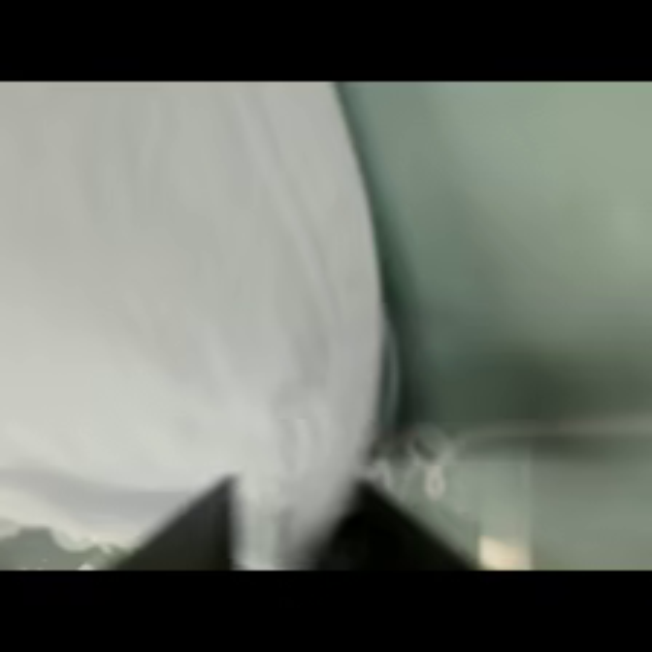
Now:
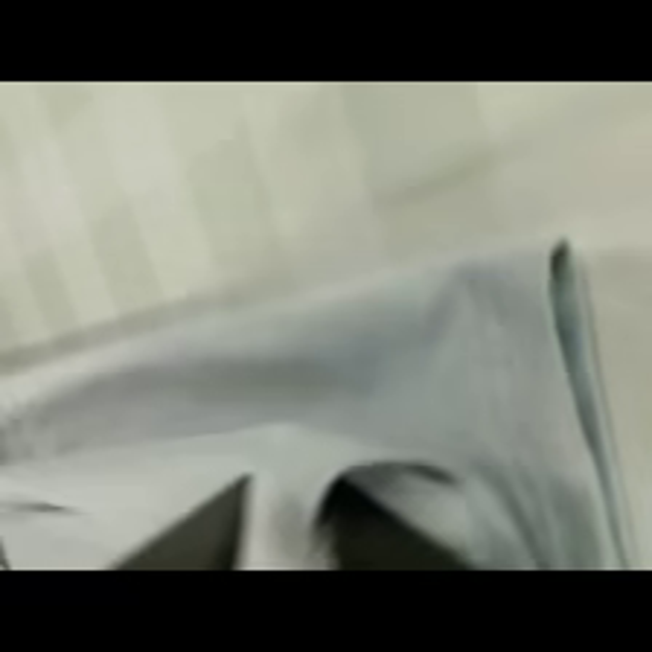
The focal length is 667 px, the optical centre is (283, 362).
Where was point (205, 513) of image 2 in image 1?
on the gripper
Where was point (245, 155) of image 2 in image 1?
out of view
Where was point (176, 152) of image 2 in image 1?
out of view
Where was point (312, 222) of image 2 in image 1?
out of view
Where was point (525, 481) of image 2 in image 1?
out of view
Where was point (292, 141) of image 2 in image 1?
out of view
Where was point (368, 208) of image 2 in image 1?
out of view
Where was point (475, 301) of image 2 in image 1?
out of view
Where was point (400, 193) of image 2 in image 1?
out of view
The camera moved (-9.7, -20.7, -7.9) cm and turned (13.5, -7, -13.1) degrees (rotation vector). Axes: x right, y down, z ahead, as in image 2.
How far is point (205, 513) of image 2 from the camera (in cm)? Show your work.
Match in image 1: it moves with the camera, so can't triangulate
Estimated depth ≈ 16.1 cm
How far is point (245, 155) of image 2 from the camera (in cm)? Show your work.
Match in image 1: out of view, so can't triangulate
Estimated depth ≈ 22.7 cm
